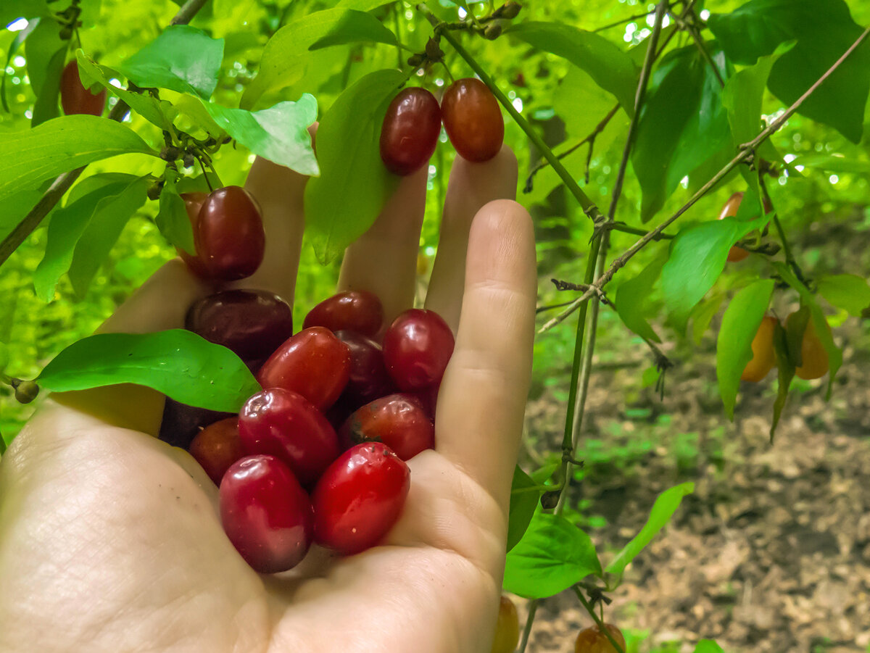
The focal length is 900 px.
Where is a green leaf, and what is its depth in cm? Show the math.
Location: (155, 367)
Edge pixels: (52, 360), (256, 381)
Size in the image = √((256 - 52)² + (381 - 360)²) = 205 px
Real size ≈ 3.6 cm
Distance = focal length × real size / size in the image = 900 × 3.6 / 205 = 15.8 cm
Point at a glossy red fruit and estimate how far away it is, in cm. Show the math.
Location: (265, 513)
Edge pixels: (246, 456), (286, 570)
Size in the image = √((286 - 246)² + (570 - 456)²) = 121 px
Real size ≈ 2.2 cm
Distance = focal length × real size / size in the image = 900 × 2.2 / 121 = 16.4 cm
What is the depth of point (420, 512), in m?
0.18
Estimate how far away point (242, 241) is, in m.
0.20
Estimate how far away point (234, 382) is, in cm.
15.9
